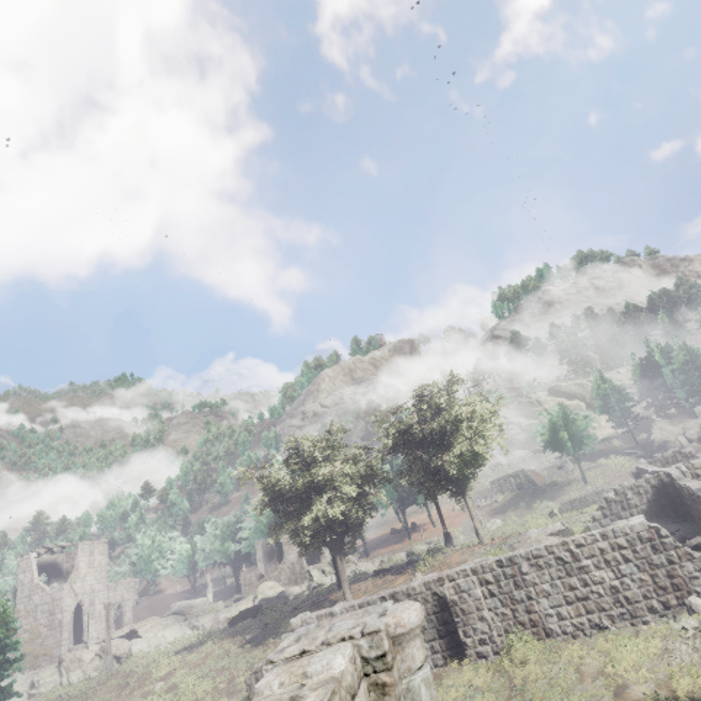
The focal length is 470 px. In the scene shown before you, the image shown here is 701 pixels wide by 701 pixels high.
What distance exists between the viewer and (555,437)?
5325 centimetres

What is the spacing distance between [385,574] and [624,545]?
1859 cm

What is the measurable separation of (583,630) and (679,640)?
306 centimetres

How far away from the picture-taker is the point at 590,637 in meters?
16.4

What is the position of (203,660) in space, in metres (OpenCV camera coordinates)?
(-8.71, 18.61, 30.10)

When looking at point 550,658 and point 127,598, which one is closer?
point 550,658

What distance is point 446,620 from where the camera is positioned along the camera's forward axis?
18.7 metres

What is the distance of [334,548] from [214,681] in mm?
8719

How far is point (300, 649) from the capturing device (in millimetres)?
5031

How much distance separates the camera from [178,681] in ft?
92.7

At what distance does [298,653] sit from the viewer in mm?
4982

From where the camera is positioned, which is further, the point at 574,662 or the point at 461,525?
the point at 461,525

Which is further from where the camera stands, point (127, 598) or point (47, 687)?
point (127, 598)

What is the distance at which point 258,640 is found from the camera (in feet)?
96.7

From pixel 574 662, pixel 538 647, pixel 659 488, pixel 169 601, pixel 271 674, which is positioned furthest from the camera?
pixel 169 601

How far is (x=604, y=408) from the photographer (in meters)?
61.0

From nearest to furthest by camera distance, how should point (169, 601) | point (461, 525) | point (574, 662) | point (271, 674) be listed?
point (271, 674)
point (574, 662)
point (461, 525)
point (169, 601)

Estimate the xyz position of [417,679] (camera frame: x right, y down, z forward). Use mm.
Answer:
(719, 3402, 5071)

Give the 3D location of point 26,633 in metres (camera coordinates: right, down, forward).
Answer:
(-32.66, 28.60, 51.65)

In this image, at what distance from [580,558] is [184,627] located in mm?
43837

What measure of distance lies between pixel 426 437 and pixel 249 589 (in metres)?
29.7

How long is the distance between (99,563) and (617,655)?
57919mm

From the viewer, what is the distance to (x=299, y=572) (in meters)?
51.4
